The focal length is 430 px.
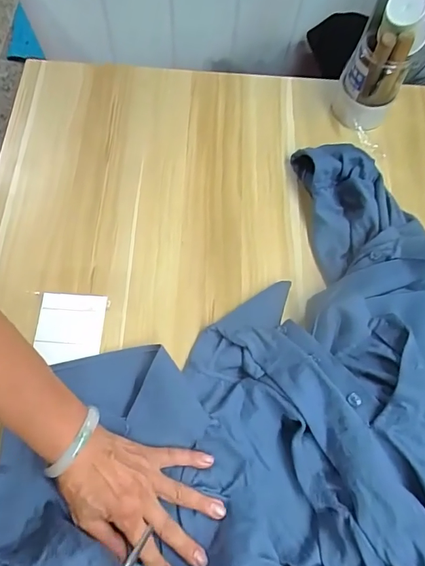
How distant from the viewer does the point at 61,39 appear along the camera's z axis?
93.9 cm

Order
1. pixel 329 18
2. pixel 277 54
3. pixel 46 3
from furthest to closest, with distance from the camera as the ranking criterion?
1. pixel 277 54
2. pixel 329 18
3. pixel 46 3

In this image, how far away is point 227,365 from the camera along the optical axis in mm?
495

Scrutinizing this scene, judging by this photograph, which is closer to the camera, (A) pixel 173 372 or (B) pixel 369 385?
(B) pixel 369 385

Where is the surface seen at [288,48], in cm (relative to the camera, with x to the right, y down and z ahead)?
(19.8, -61.4, 111.5)

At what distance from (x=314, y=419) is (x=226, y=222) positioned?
273 millimetres

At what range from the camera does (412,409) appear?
40.7 cm

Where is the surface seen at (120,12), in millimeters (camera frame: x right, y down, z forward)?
(-206, -605, 949)

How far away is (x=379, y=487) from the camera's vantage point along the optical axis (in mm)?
399

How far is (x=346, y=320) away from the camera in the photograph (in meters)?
0.474

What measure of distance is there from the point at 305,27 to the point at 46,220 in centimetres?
87.3

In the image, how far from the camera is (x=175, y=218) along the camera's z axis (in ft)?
1.932

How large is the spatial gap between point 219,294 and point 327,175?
216 mm

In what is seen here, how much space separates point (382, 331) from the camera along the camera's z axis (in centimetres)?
46.6

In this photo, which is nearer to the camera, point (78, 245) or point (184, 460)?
point (184, 460)

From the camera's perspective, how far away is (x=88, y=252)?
532 mm

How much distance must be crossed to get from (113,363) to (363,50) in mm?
539

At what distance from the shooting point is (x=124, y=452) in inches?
16.95

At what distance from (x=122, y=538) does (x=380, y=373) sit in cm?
29.3

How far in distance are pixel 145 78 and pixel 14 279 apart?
35.2 cm

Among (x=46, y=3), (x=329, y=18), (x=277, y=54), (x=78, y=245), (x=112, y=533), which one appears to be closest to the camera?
(x=112, y=533)

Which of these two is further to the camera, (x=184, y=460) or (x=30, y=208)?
(x=30, y=208)

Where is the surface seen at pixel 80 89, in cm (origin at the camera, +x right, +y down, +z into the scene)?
(-19.5, -28.7, 63.2)
